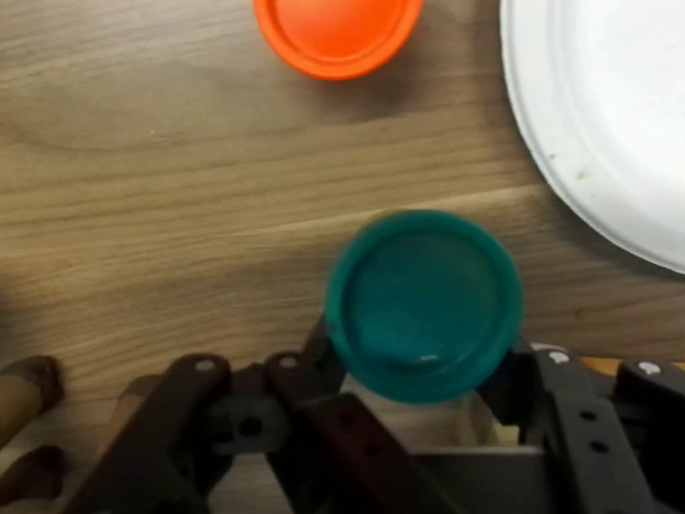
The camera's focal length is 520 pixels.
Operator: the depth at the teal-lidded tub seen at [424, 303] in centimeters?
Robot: 14.3 cm
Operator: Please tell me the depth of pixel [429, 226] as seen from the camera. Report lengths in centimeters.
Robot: 13.9 cm
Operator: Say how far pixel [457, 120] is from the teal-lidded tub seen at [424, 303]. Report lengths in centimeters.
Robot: 10.4 cm
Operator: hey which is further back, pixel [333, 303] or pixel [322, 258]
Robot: pixel [322, 258]
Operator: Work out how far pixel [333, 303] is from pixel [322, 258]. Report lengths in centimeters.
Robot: 10.2 cm
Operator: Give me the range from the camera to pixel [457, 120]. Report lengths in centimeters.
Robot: 21.7 cm
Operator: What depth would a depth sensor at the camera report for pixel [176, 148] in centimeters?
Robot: 22.8 cm
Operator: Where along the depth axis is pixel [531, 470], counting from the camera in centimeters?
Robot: 9.3 cm
